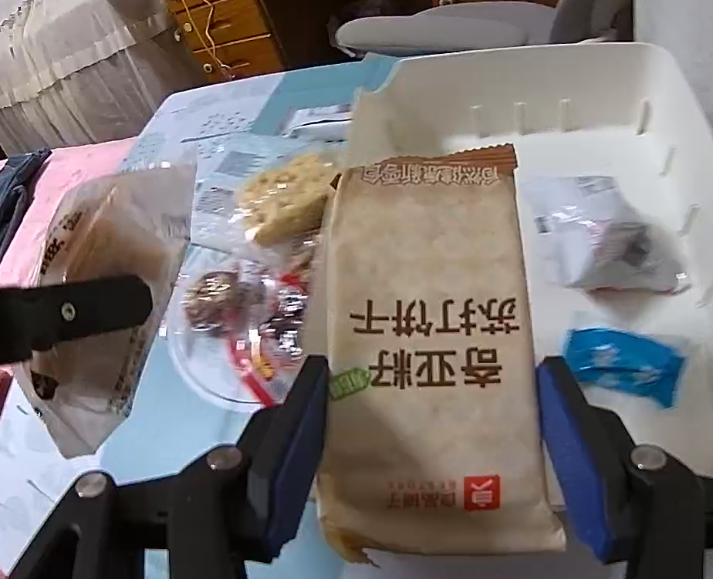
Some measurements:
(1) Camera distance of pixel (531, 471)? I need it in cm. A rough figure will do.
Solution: 11 cm from the camera.
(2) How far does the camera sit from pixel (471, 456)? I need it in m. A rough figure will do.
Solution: 0.11 m or so.
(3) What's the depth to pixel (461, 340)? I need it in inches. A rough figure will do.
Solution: About 5 in from the camera.
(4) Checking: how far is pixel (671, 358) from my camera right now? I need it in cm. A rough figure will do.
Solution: I'd estimate 23 cm.
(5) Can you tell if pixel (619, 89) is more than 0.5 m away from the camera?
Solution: no
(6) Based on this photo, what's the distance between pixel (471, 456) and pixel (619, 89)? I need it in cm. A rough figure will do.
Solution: That's roughly 35 cm.
